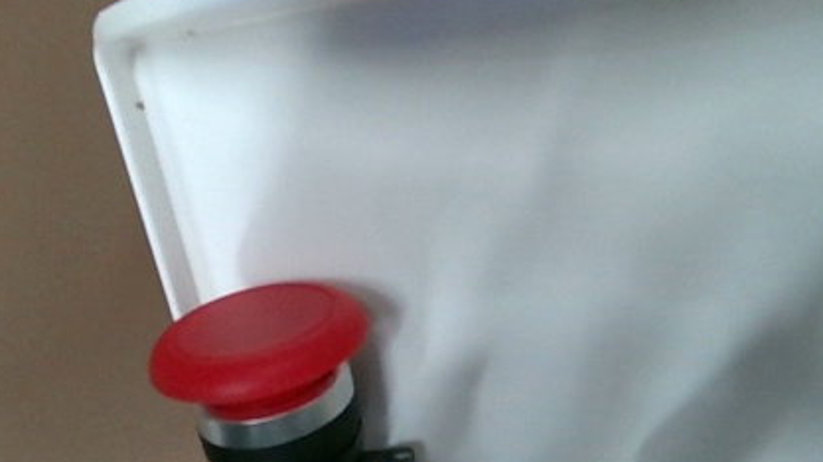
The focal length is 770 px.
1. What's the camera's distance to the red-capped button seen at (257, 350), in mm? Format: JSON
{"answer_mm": 131}
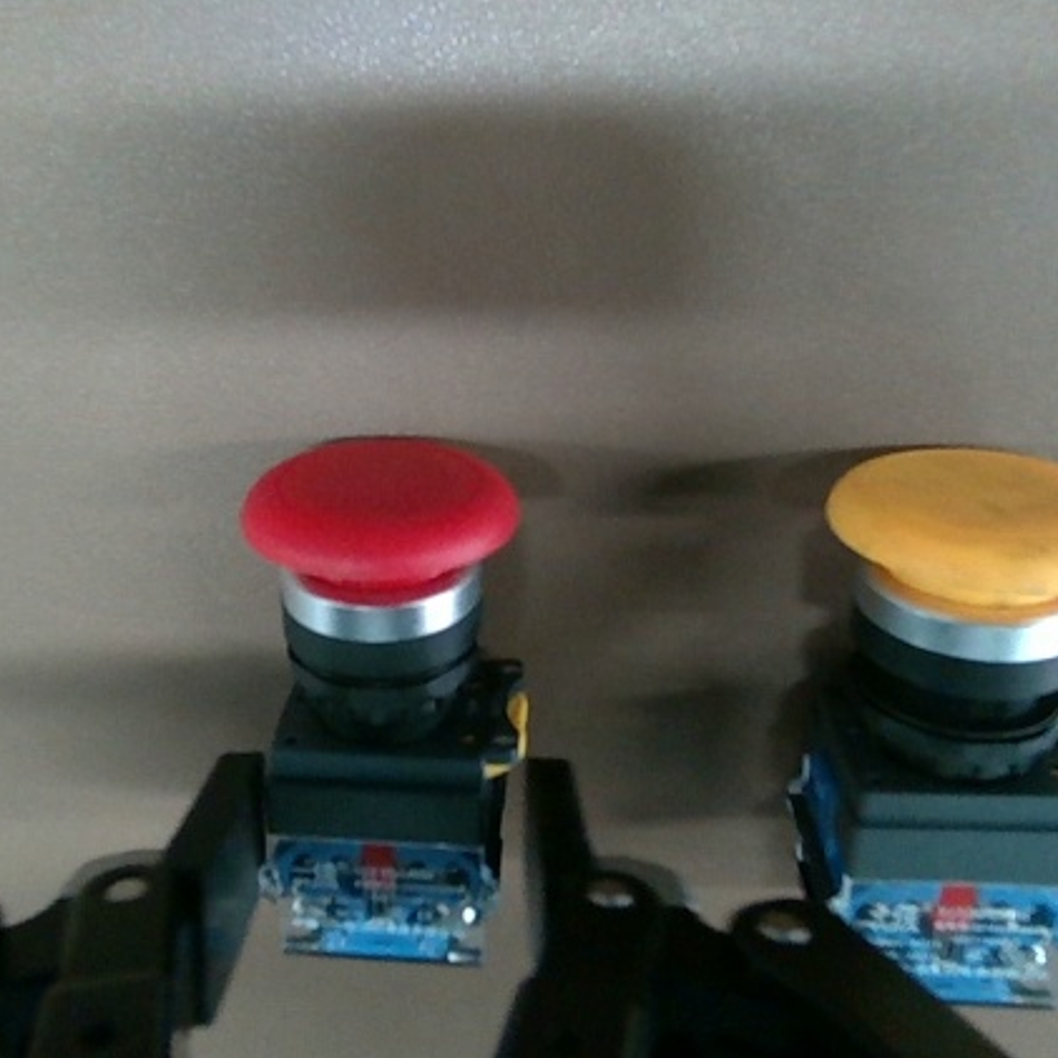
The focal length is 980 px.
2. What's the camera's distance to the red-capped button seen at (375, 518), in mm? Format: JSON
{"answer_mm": 130}
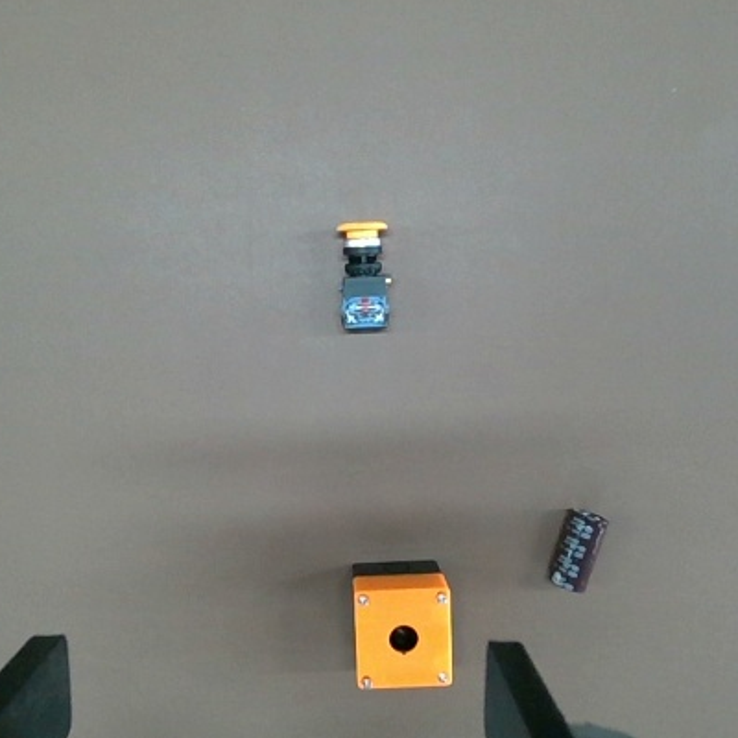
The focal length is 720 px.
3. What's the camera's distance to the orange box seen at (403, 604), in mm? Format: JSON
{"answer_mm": 534}
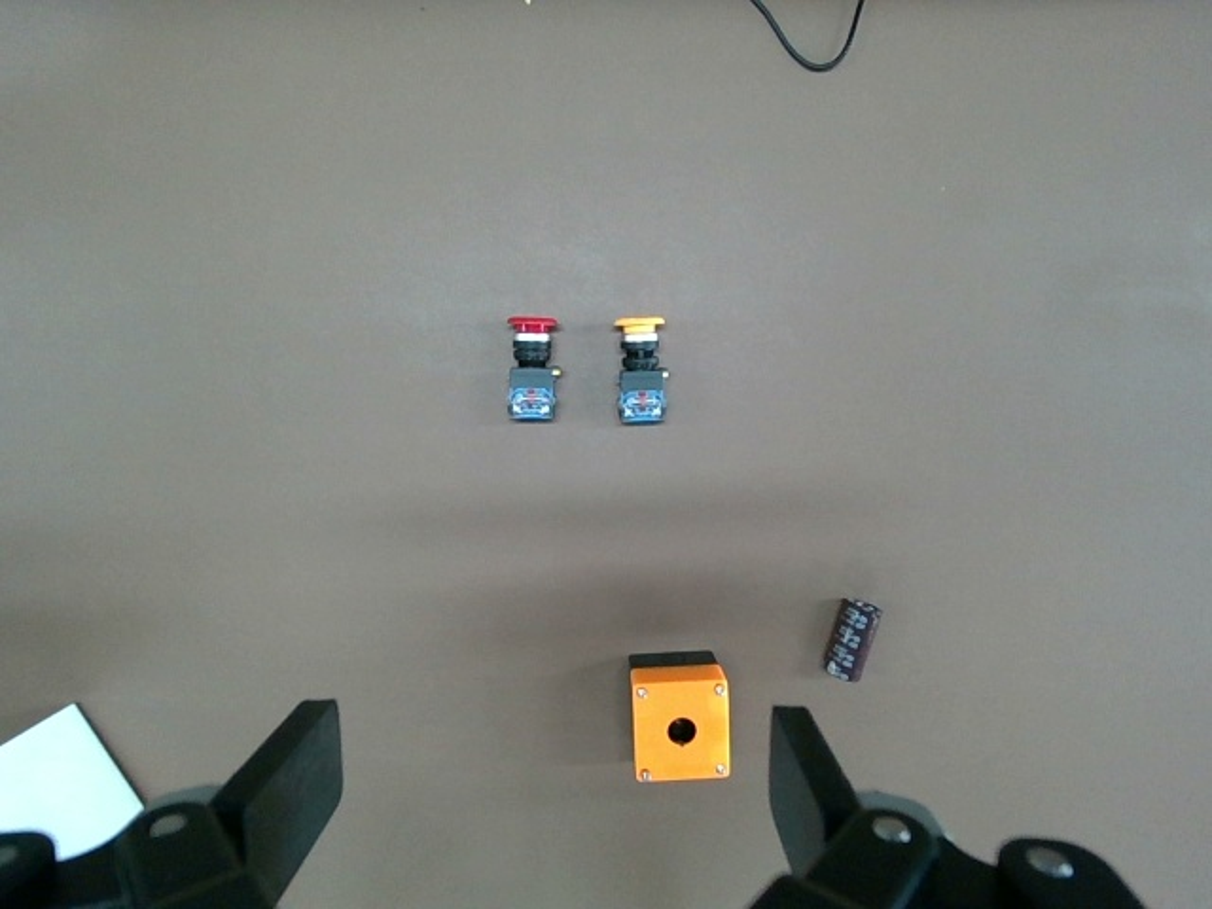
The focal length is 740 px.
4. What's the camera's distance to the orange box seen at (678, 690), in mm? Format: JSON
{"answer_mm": 550}
